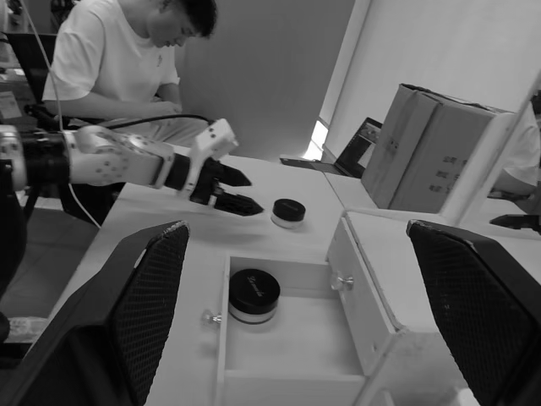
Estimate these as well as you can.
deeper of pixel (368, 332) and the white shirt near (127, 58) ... the white shirt near (127, 58)
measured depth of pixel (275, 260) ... 362mm
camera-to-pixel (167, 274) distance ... 83mm
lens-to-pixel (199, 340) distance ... 308mm
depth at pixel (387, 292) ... 249mm
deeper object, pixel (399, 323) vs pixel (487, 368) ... pixel (399, 323)
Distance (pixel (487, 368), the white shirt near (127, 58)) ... 1147mm
